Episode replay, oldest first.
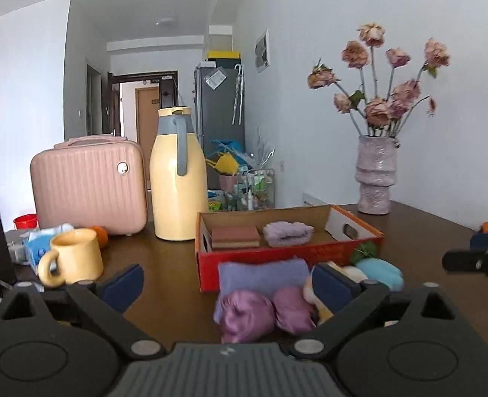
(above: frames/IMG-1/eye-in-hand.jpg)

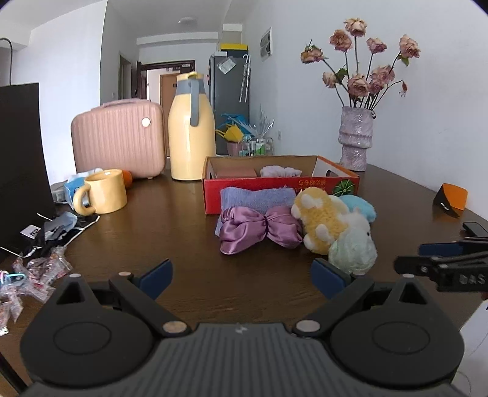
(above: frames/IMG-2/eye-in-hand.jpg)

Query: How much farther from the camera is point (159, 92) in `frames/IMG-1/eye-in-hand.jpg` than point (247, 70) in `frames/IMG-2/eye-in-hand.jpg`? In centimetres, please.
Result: 172.5 centimeters.
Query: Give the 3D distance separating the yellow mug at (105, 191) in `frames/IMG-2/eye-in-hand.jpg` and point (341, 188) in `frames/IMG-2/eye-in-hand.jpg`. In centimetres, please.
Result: 49.5 centimeters.
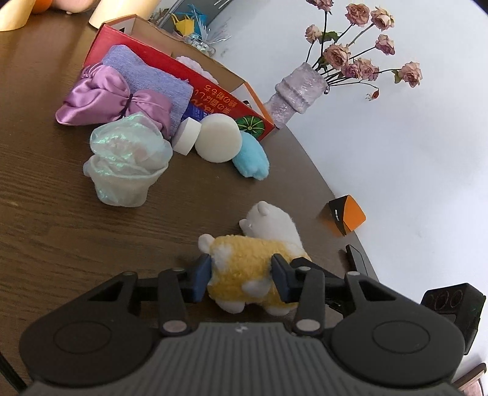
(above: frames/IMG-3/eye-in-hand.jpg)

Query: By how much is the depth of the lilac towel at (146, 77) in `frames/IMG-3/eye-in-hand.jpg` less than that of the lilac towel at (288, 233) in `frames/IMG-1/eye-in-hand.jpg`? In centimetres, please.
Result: 37.7 centimeters.
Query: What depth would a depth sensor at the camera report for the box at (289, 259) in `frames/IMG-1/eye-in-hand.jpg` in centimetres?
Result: 43.7 centimeters.
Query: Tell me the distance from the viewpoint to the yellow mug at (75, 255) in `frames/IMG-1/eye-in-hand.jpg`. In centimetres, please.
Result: 41.1 centimeters.
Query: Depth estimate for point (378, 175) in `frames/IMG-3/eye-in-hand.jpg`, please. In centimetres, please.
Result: 64.7 centimeters.
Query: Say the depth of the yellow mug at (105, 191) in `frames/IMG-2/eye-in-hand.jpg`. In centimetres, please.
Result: 41.8 centimeters.
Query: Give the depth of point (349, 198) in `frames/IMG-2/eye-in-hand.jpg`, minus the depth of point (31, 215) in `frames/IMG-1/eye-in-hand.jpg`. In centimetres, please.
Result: -168.2 centimeters.
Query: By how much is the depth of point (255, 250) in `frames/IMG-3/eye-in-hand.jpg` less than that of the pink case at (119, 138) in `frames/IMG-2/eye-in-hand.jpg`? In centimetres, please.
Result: 42.6 centimeters.
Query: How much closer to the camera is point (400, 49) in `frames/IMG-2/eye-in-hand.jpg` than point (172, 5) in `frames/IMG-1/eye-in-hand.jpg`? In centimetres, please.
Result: 233.4 centimeters.
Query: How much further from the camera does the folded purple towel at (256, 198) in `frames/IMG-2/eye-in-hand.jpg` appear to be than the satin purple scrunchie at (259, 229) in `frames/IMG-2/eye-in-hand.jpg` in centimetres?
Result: 6.6 centimeters.
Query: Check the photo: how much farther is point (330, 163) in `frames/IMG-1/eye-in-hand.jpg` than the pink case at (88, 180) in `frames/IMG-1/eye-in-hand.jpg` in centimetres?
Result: 89.7 centimeters.
